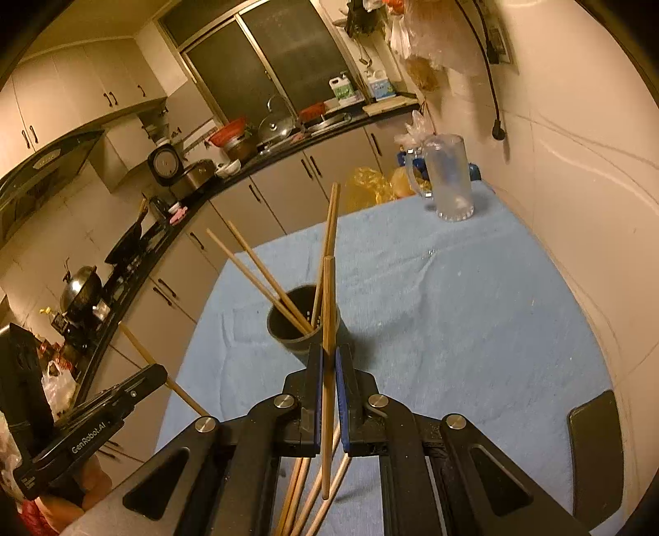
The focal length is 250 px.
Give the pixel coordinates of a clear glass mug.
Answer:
[449, 182]

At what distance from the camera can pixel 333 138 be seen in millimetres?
1207

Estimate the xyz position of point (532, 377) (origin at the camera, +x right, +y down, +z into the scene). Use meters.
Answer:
(0.229, 0.103, 0.194)

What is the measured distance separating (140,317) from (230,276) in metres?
0.640

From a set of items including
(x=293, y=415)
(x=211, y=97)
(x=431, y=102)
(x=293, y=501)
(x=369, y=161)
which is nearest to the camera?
(x=293, y=415)

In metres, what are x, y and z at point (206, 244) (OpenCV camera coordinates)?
(-0.715, -0.245, 1.406)

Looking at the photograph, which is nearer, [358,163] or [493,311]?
[493,311]

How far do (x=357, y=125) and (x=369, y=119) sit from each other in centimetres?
7.5

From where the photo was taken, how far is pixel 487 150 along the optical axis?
0.564 metres

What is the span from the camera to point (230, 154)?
1578 mm

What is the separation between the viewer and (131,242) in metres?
1.056

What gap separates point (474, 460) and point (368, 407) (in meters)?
0.040

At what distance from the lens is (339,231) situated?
54.8 centimetres

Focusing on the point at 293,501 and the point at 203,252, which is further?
the point at 203,252

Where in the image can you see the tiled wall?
(577, 206)

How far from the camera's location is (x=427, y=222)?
17.65 inches

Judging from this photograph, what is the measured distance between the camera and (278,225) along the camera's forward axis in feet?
5.361

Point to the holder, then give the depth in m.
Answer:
(280, 329), 0.292 m

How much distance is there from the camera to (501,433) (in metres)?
0.176

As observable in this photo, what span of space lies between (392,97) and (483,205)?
1.348 m
